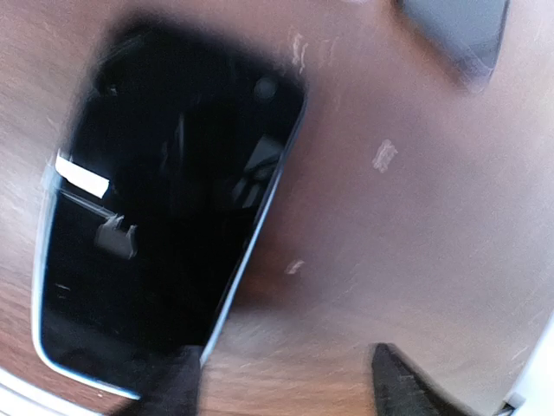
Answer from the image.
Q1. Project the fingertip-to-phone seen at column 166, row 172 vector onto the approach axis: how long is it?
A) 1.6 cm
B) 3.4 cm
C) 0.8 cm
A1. B

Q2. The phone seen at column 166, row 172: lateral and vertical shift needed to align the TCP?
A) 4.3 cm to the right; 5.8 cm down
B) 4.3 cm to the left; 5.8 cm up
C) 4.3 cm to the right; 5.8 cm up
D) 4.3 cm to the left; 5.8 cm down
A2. B

